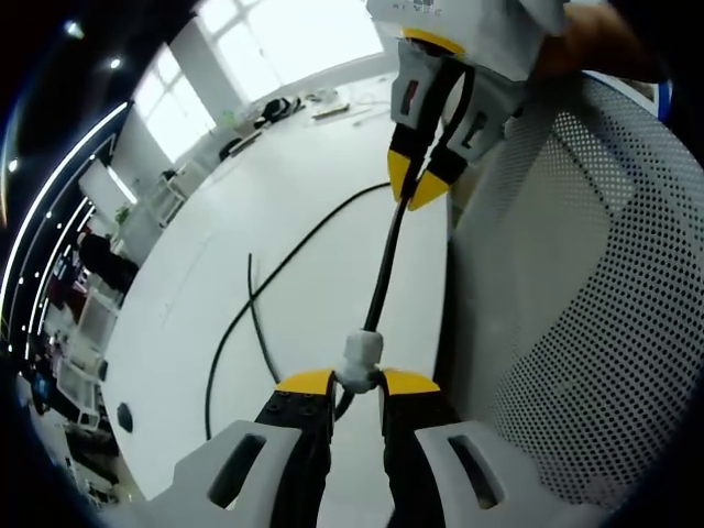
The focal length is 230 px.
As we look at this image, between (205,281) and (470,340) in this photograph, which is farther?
(205,281)

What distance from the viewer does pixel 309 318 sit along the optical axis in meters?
0.28

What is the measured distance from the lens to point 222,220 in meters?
0.56

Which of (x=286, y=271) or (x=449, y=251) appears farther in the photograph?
(x=286, y=271)

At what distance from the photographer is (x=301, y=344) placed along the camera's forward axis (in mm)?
265

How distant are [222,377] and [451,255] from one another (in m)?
0.36

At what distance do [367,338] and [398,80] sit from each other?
15.6 cm

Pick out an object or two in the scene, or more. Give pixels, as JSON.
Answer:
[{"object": "white plastic cable gland", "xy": [361, 354]}]

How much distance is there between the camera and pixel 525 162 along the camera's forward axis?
0.14 metres

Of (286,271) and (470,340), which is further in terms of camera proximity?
(286,271)

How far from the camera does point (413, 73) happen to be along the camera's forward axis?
10.3 cm

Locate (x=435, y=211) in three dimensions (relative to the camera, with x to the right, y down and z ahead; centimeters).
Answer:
(11.4, -7.7, 31.7)

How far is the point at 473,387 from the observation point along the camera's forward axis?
0.18m

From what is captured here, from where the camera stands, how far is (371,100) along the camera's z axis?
2.669ft

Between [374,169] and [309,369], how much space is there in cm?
37.5

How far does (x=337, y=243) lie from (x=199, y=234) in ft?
1.66

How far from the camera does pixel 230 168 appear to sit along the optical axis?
90.2 cm

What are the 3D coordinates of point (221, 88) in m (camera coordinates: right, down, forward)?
(-1.607, -2.109, 1.825)
